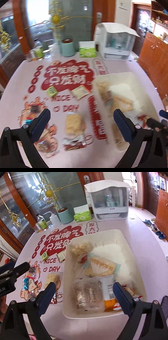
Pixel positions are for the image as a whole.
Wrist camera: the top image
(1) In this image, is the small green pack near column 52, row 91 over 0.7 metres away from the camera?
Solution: No
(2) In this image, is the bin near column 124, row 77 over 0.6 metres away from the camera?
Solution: No
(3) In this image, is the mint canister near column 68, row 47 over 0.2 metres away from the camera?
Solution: Yes
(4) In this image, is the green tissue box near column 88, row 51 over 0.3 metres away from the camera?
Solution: Yes
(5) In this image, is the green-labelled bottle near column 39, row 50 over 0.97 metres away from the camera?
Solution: No
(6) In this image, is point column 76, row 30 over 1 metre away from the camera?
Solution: No
